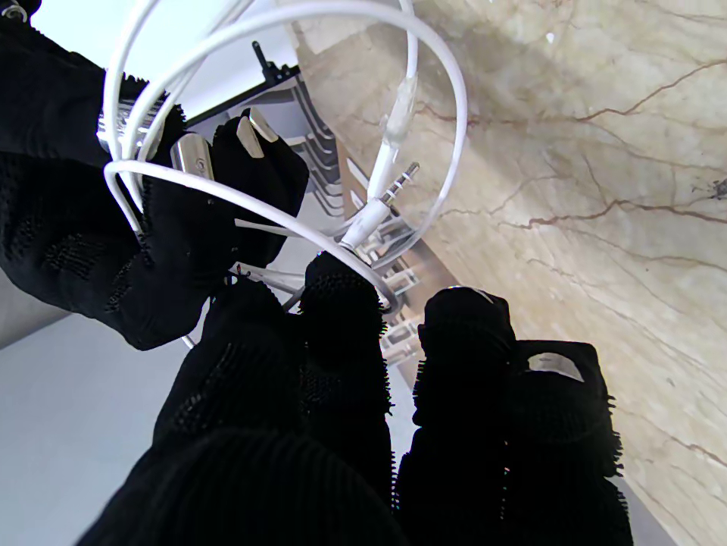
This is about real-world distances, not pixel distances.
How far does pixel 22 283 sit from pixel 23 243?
0.01m

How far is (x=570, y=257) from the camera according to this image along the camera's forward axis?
0.29m

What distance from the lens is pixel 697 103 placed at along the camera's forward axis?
16.5 cm

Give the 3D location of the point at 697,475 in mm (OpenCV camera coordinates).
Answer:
(227, 137, 279)

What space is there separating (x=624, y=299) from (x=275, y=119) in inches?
31.47

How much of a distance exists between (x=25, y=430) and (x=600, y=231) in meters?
0.77

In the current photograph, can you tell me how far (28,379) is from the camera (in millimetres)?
641

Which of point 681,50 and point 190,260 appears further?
point 681,50

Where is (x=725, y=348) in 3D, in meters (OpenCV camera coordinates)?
(0.182, 0.038, 0.209)

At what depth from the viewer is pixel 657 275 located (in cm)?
22.8

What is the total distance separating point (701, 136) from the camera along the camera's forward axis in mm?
170

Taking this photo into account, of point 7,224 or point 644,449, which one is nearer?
point 7,224

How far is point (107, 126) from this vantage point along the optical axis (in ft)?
0.29

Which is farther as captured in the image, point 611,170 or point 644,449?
point 644,449

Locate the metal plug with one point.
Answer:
[387,198]

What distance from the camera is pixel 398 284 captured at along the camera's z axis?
0.62 m

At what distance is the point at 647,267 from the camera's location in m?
0.23

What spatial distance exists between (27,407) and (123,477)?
0.23 m
